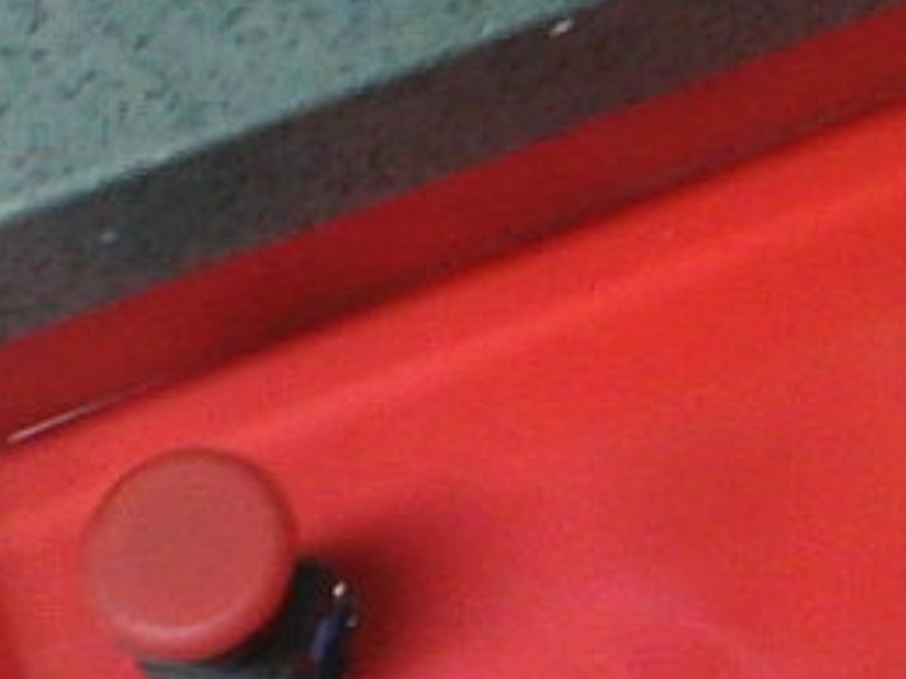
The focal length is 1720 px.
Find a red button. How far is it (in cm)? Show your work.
Location: (190, 540)
Edge pixels: (100, 600), (284, 508)
Size in pixels = sqrt((284 - 100)^2 + (600 - 508)^2) = 206 px
Physical size: about 3.5 cm
Depth = focal length * physical size / size in pixels = 1720 * 3.5 / 206 = 29.2 cm
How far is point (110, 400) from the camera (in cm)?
38.8
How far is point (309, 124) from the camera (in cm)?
31.7
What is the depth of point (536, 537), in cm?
36.8
